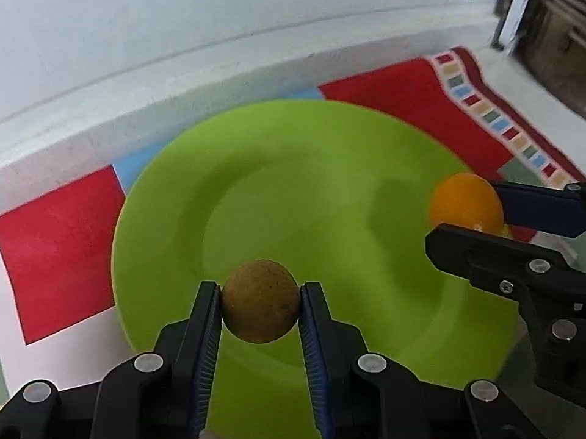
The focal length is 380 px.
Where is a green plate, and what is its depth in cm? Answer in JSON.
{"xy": [295, 180], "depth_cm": 22.2}
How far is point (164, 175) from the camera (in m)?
0.206
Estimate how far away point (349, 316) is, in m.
0.172
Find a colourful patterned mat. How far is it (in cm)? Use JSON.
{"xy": [63, 247], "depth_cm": 18.8}
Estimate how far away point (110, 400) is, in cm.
6.3
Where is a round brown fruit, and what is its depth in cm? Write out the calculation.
Position in the image: (259, 310)
Opposite edges: (260, 259), (260, 344)
Apparent size = 344 - 259 = 85 px
Actual size ~ 2.6 cm
Distance = focal length * actual size / apparent size = 380 * 2.6 / 85 = 11.6 cm
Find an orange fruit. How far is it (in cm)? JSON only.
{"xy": [466, 202], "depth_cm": 13.7}
